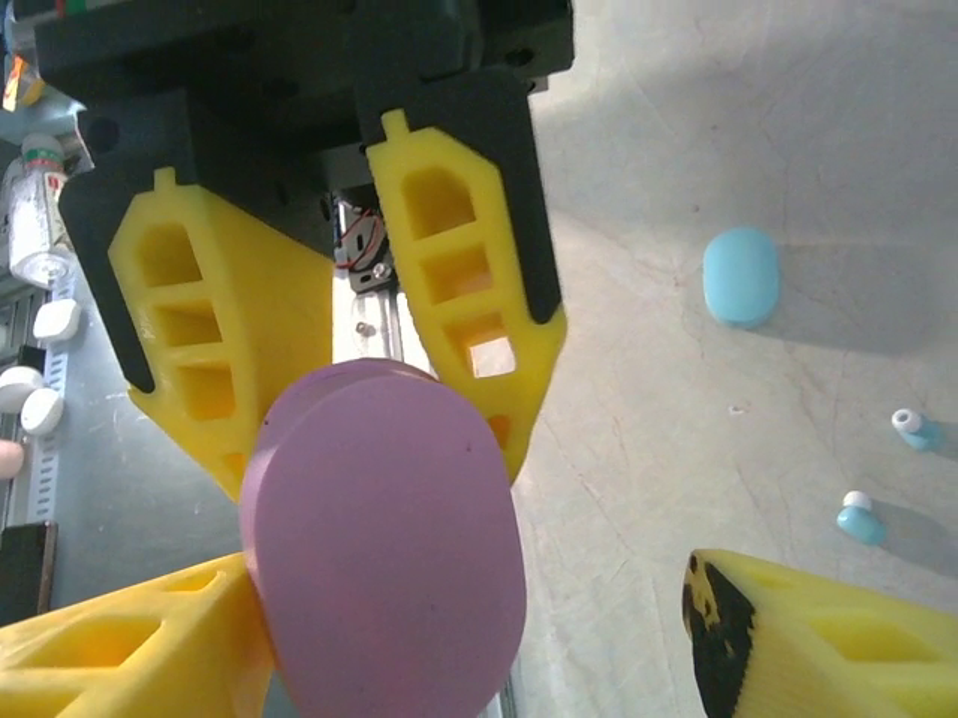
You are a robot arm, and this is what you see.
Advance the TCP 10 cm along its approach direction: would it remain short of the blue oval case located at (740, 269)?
Yes

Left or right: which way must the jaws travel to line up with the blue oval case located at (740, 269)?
right

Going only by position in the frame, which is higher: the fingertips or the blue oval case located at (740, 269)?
The blue oval case located at (740, 269)

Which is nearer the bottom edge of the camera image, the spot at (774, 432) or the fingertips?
The fingertips

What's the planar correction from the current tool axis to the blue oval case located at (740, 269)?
Right: 15.4 cm, down: 3.1 cm

